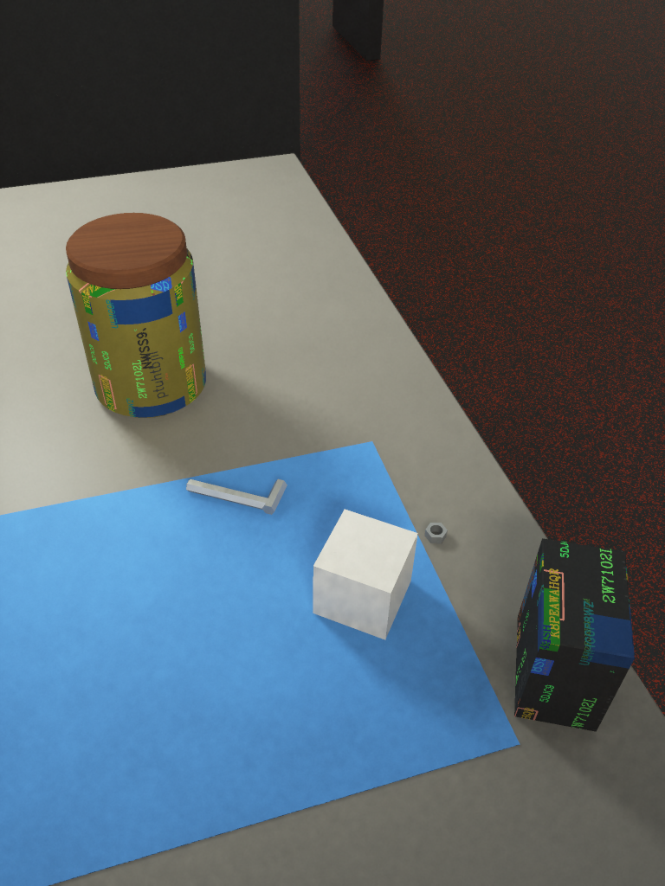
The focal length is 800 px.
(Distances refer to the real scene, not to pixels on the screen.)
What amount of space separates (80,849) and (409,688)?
19.0 centimetres

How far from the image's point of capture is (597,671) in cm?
40.5

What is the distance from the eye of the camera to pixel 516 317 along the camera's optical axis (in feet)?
6.075

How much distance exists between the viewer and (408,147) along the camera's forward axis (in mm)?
2499

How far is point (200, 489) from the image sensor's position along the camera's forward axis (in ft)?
1.837

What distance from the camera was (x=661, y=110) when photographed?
9.034 feet

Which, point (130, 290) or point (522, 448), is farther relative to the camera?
point (522, 448)

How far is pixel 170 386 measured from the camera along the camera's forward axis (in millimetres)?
602

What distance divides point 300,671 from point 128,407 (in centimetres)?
25.3

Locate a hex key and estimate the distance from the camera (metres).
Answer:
[241,496], 0.554 metres

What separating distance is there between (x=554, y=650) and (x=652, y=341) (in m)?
1.555

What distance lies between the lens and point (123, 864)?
0.391 metres

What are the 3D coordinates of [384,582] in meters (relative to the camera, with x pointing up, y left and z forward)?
(-0.079, -0.029, 0.455)

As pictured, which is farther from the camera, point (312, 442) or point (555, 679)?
point (312, 442)

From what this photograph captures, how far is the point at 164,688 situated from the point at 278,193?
603 millimetres

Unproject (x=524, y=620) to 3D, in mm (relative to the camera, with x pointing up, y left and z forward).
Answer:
(-103, -111, 466)

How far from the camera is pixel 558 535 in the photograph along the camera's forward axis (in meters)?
1.385

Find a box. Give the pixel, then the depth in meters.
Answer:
[573,635], 0.399 meters

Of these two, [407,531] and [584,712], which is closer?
[584,712]
